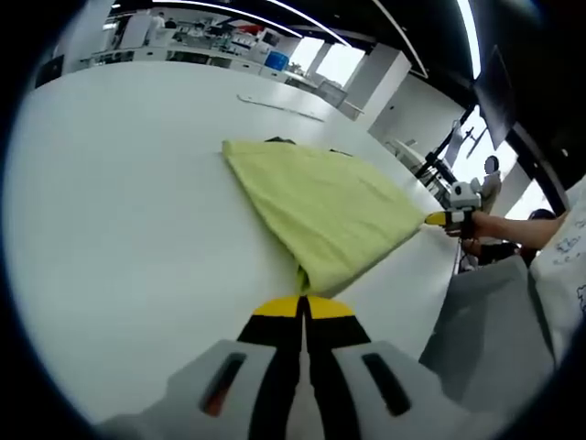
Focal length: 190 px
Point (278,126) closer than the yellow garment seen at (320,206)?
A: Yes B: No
B
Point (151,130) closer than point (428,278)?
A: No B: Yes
B
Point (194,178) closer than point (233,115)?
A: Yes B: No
A
